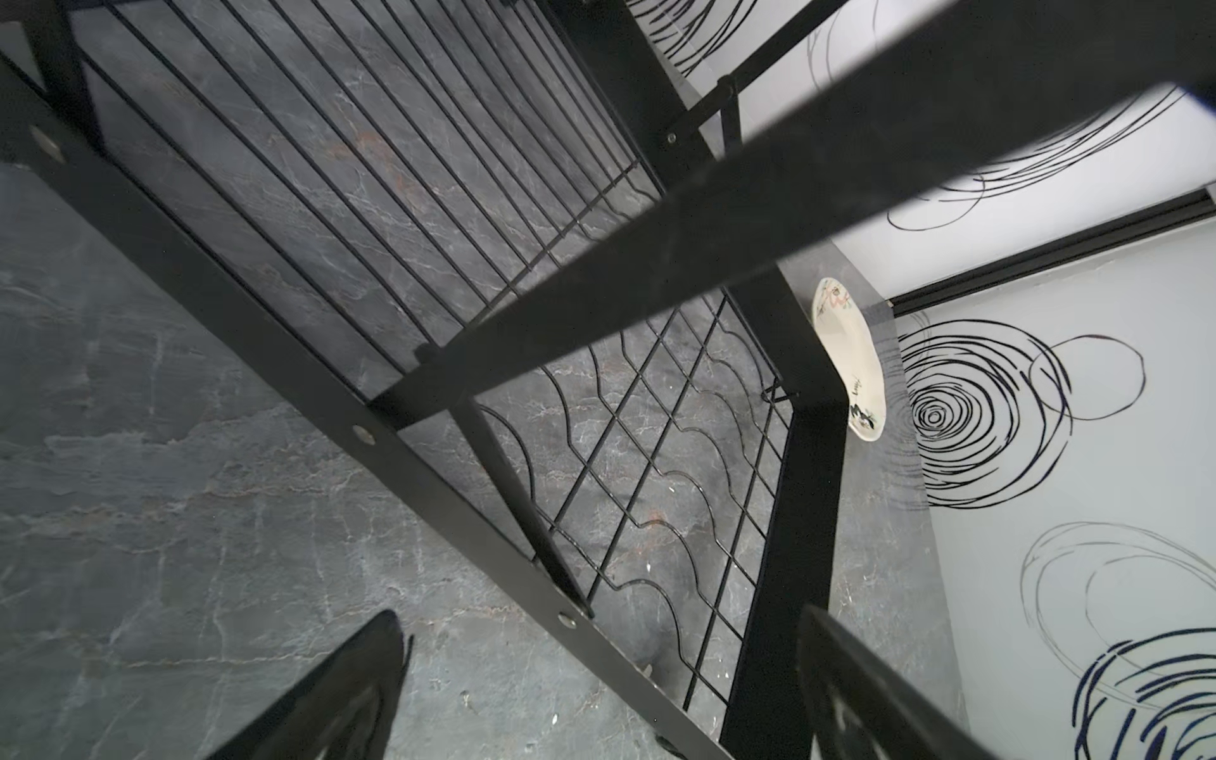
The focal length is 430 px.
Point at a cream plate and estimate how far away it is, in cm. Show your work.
Pixel: (838, 320)
Edge pixels: (823, 279), (879, 436)
Size in the image = √((879 - 823)² + (436 - 279)²) = 167 px
Real size ≈ 20.0 cm
Distance = focal length · real size / size in the image = 430 · 20.0 / 167 = 51.5 cm
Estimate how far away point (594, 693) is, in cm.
22.6
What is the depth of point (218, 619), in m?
0.14
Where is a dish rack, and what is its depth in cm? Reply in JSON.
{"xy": [428, 196], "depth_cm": 22.0}
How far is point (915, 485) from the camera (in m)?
0.65
